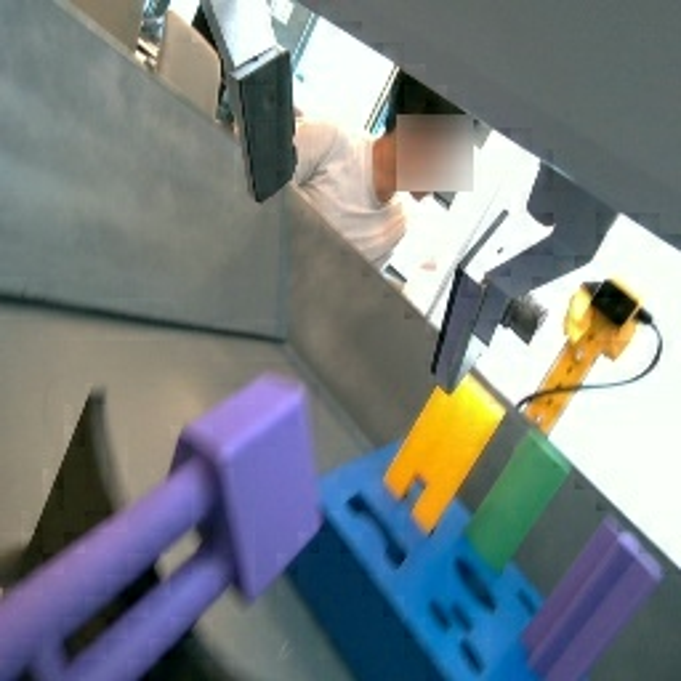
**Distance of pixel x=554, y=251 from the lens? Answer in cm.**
9.8 centimeters

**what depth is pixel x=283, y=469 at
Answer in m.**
0.162 meters

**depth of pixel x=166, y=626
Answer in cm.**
13.6 centimeters

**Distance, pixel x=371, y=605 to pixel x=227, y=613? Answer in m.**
0.090 meters

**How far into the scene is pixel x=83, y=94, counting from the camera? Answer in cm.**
37.1 centimeters

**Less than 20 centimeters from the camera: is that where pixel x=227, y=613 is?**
no

